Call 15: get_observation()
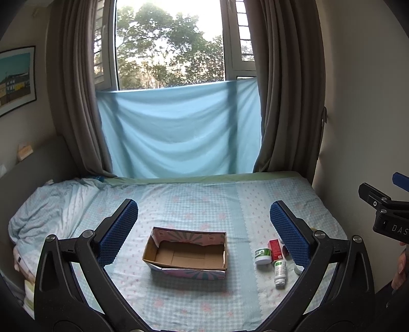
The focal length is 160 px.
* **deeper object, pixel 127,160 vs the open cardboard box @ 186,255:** Pixel 127,160
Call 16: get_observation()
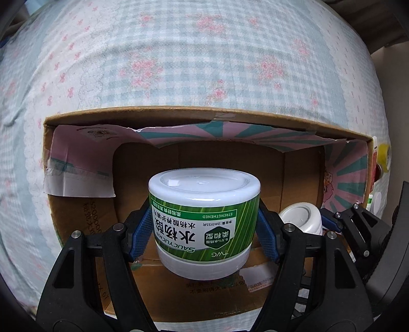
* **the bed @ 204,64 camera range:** 168 millimetres
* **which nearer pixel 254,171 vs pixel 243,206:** Pixel 243,206
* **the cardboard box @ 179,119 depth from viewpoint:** 78 millimetres
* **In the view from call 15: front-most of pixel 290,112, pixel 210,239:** Pixel 210,239
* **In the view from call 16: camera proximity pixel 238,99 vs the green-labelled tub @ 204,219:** The green-labelled tub @ 204,219
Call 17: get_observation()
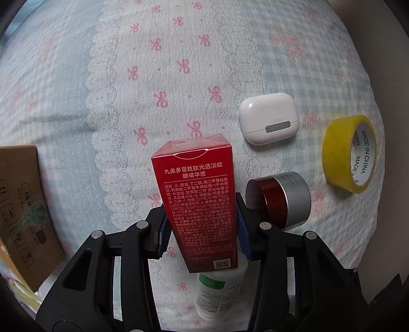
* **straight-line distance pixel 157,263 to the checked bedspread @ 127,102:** 155 millimetres
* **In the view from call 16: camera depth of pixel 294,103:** 188 millimetres
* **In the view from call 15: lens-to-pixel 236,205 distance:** 835 millimetres
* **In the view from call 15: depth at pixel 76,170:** 1064 millimetres
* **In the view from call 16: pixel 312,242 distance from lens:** 60 millimetres
